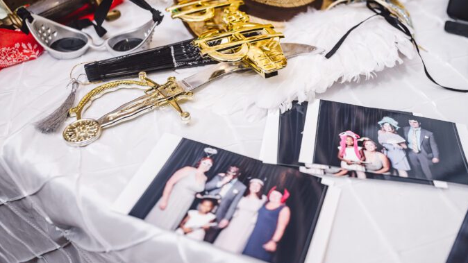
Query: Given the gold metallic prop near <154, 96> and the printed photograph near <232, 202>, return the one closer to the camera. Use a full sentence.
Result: Comparing the gold metallic prop near <154, 96> with the printed photograph near <232, 202>, the nearer to the camera is the printed photograph.
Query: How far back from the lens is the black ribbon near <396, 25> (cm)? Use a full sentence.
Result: In camera coordinates, the black ribbon near <396, 25> has a depth of 46.4 cm.
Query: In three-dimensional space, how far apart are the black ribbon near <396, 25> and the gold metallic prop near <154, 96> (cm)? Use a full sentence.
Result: A string stretched from the black ribbon near <396, 25> to the gold metallic prop near <154, 96> would measure 27.1 cm.
